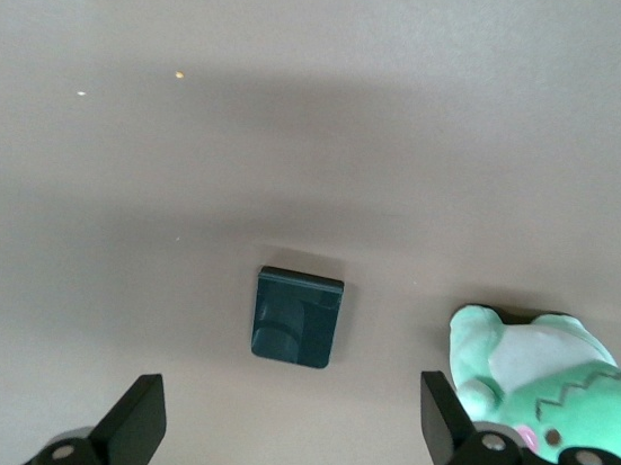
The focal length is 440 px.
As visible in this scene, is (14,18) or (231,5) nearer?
(231,5)

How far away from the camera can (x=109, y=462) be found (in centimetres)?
11.5

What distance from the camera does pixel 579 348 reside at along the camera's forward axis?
10.46 inches

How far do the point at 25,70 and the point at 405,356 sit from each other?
390 mm

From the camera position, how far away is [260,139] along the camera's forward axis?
0.334 meters

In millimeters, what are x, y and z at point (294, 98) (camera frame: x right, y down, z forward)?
(-12, -99, 319)

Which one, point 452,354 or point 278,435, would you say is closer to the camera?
point 452,354

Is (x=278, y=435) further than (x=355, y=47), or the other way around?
(x=278, y=435)

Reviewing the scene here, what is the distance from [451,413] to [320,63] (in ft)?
0.838

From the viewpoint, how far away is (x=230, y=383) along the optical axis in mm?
426

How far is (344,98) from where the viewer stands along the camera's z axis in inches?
12.34

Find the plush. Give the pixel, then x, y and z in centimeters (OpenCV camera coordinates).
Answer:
(550,383), at (13.1, 8.3, 23.5)

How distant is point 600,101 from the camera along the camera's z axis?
0.945 feet

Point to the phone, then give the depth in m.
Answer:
(296,316), 0.374 m

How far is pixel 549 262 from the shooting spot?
1.097 feet

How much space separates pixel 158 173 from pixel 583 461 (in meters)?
0.335

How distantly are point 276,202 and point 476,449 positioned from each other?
10.59 inches

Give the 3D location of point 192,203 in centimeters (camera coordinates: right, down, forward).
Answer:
(-9.8, -2.4, 36.2)

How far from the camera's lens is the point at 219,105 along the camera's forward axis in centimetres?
32.9
